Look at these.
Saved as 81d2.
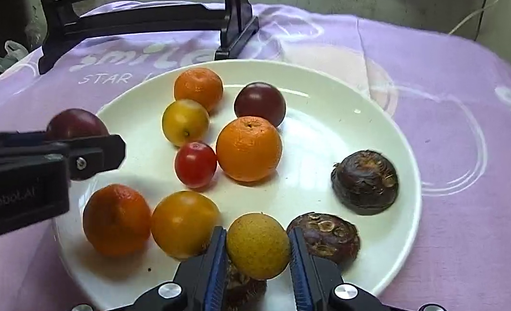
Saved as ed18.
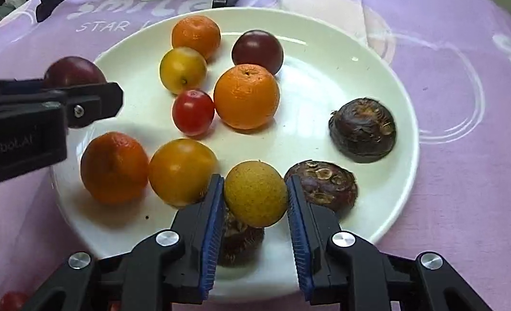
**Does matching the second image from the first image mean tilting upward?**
no

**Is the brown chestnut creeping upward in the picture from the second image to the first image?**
no

